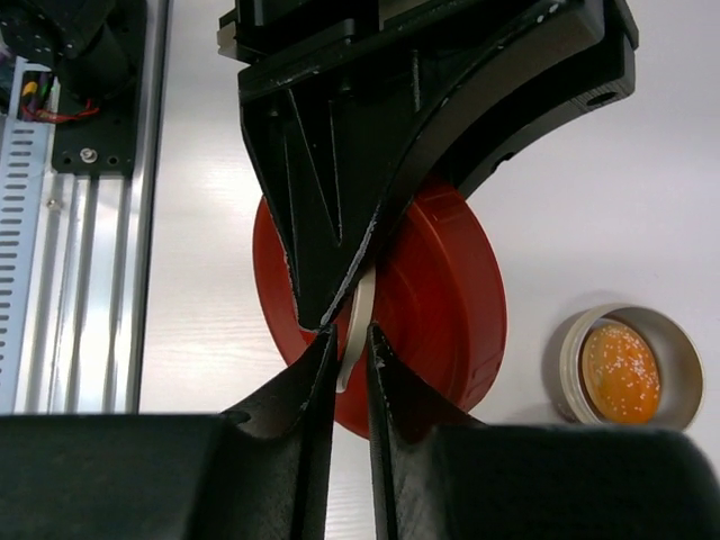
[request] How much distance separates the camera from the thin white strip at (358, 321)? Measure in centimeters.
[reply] 14.1
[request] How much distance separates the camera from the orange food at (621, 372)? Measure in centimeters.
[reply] 35.1
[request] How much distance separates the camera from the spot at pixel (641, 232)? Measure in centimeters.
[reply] 43.2
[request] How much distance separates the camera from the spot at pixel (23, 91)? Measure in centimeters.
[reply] 41.7
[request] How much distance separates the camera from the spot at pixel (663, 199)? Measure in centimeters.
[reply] 44.1
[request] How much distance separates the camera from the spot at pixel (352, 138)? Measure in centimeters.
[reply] 12.8
